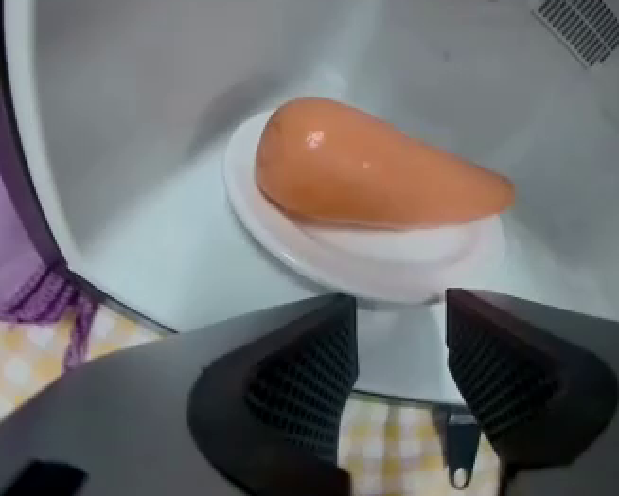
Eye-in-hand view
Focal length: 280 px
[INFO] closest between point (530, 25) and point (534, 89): Point (530, 25).
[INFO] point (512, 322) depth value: 0.06 m.
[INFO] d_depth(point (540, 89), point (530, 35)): 0.03 m.
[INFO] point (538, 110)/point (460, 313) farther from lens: Point (538, 110).
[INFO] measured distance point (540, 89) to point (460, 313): 0.19 m.
